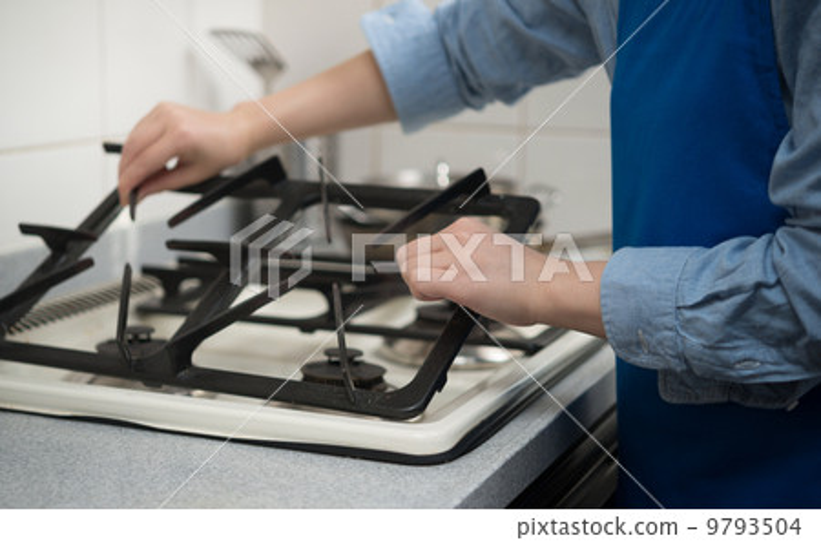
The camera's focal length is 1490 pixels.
Please estimate the real-world length of the burner cap at (336, 375), taking its longest visible dimension.
1: 0.07 m
2: 0.15 m
1
Can u tell how long the gas burner at (467, 351) is
1: 0.27 m
2: 0.03 m
3: 0.06 m
4: 0.13 m
4
What's the z-distance of the shirt cuff at (644, 305) from the camera?
1: 1.17 m
2: 0.63 m
3: 0.18 m
4: 0.34 m
1
